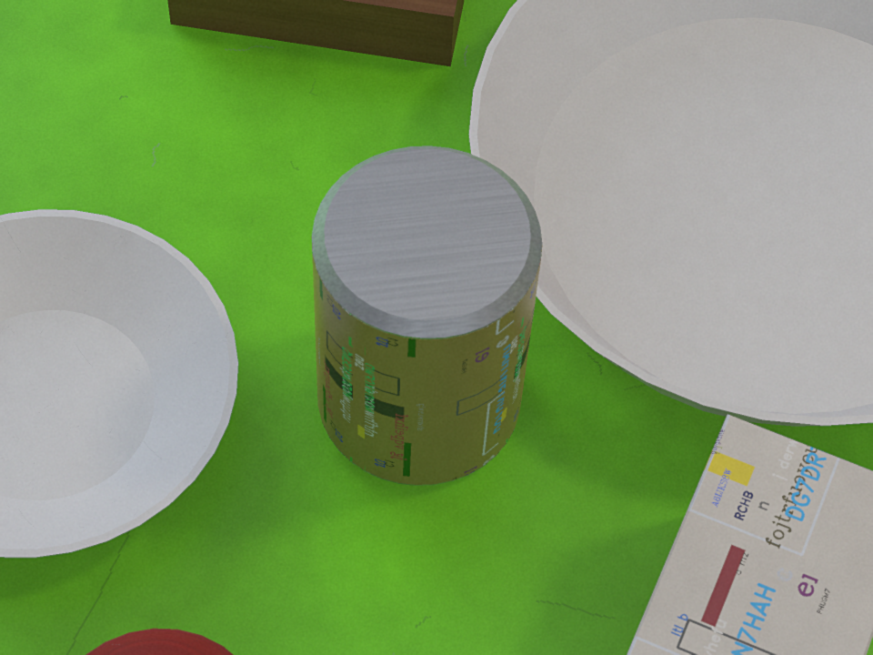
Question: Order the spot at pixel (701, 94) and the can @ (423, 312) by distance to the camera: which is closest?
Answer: The can @ (423, 312).

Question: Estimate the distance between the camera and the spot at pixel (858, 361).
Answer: Approx. 0.749 m.

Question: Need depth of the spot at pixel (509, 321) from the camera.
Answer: Approx. 0.642 m.

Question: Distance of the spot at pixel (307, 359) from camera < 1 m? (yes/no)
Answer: Yes.

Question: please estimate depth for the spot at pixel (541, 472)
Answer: Approx. 0.725 m.

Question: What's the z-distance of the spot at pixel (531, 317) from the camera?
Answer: Approx. 0.670 m.

